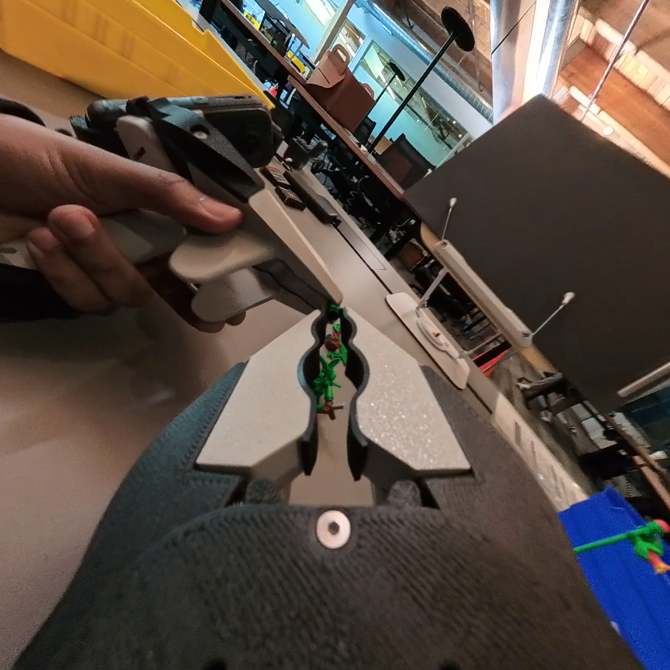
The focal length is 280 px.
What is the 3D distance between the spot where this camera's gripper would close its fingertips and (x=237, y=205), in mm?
69

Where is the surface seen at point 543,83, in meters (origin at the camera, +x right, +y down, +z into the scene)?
(2.753, -3.325, 3.717)

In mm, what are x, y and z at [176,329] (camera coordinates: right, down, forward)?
(-112, -4, 199)

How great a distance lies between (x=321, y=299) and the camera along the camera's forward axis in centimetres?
15.6

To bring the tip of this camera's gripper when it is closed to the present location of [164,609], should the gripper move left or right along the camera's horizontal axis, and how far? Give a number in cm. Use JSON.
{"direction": "left", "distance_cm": 2.5}

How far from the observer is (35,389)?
0.427 ft

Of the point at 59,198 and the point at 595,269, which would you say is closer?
the point at 59,198

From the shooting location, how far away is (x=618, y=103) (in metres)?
3.756

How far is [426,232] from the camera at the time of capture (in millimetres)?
500

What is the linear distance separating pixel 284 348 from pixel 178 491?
0.053 meters

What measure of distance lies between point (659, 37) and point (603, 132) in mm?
1785

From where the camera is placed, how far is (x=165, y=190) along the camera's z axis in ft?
0.410

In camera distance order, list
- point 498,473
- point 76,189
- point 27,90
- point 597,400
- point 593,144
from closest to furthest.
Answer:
1. point 498,473
2. point 76,189
3. point 27,90
4. point 597,400
5. point 593,144

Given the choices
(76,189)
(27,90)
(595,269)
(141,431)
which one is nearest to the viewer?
(76,189)

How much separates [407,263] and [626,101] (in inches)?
136.04

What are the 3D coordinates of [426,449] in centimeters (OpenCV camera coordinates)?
(2.2, 2.8, 6.8)

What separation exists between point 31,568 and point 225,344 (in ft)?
0.470

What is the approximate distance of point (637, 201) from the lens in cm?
41.1

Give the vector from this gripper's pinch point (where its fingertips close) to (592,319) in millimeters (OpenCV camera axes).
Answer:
(367, -8, 248)

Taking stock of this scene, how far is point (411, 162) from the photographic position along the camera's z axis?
2.389 meters

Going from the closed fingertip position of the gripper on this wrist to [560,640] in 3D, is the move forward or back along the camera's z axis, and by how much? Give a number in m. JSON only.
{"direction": "back", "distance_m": 0.114}

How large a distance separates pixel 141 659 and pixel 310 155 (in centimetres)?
81.9

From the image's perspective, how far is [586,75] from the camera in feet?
12.634

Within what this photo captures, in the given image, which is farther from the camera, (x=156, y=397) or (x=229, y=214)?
(x=156, y=397)

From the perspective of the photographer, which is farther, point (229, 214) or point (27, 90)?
point (27, 90)

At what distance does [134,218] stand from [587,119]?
6.650 metres

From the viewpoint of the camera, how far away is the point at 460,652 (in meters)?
0.038
